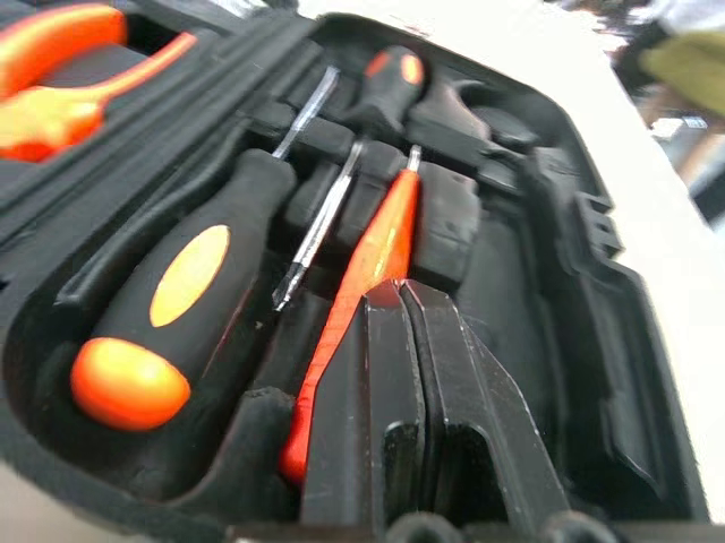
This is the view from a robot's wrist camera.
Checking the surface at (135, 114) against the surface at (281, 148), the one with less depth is the surface at (135, 114).
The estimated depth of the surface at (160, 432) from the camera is 0.092m.
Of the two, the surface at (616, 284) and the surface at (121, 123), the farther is the surface at (616, 284).
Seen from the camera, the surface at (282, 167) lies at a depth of 0.135m.
